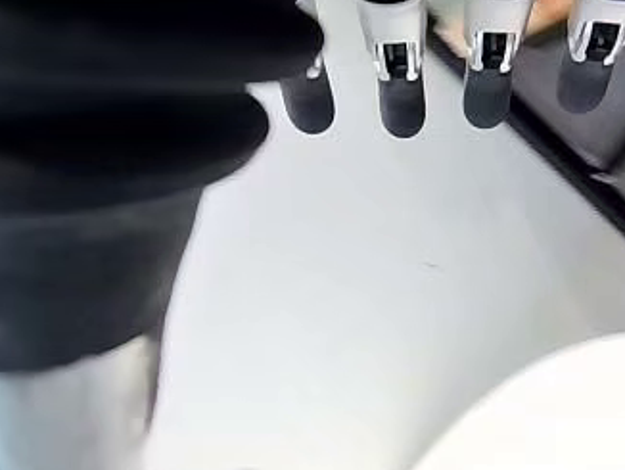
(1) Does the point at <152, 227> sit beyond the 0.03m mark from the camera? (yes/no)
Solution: yes
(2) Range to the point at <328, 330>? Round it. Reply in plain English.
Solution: I'd estimate 0.72m.
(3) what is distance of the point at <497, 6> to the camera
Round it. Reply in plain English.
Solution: 0.14m.
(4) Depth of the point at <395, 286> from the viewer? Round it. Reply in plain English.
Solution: It's roughly 0.75m from the lens.
